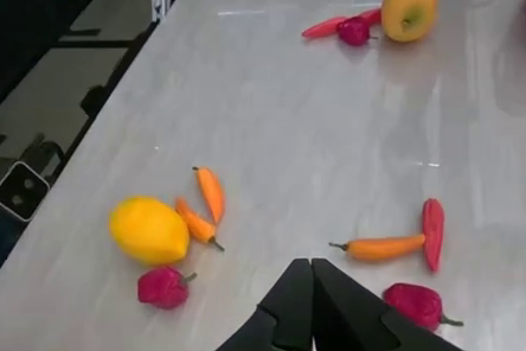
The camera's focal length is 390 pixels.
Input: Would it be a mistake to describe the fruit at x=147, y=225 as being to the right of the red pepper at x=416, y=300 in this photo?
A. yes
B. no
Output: A.
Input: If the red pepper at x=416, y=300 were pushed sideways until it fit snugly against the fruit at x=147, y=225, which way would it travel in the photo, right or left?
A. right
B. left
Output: B.
